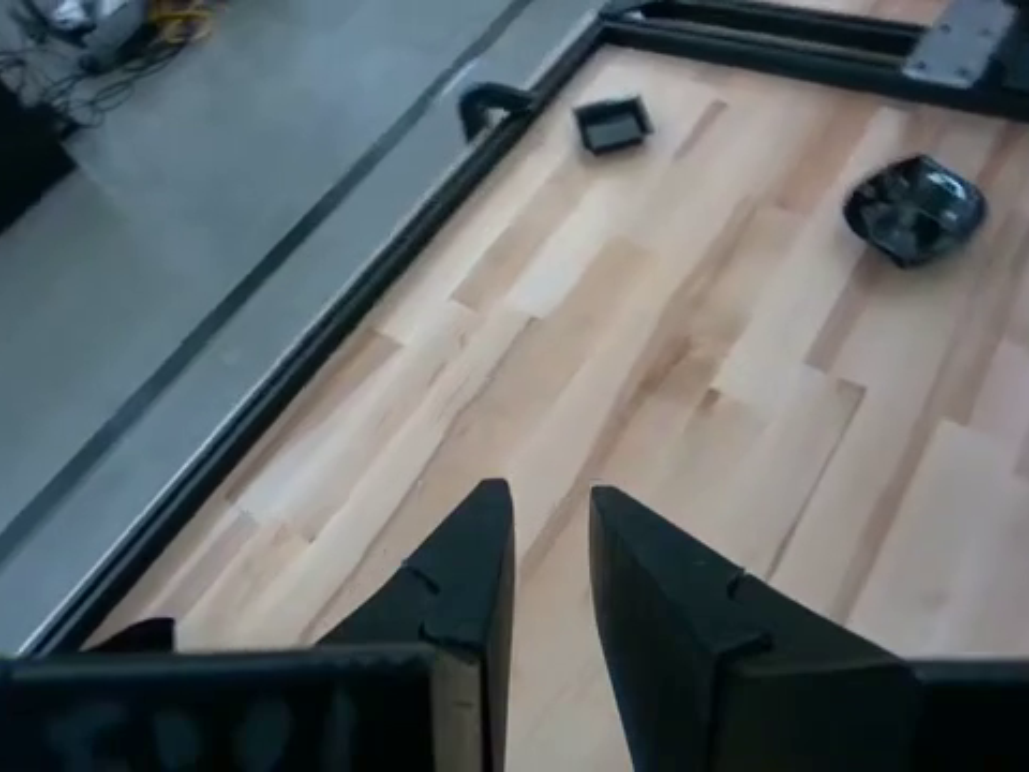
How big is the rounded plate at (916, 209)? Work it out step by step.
True size ≈ 7.8 cm
Edge pixels: (871, 177), (960, 243)
Apparent size = sqrt((960 - 871)^2 + (243 - 177)^2) = 111 px
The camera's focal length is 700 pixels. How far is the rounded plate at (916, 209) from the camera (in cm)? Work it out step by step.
Distance from the camera = focal length * true size / apparent size = 700 * 7.8 / 111 = 49.2 cm
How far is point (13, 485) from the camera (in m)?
1.734
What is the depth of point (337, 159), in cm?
216.2
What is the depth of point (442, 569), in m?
0.076
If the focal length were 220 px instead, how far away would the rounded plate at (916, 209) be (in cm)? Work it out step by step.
Distance from the camera = focal length * true size / apparent size = 220 * 7.8 / 111 = 15.5 cm
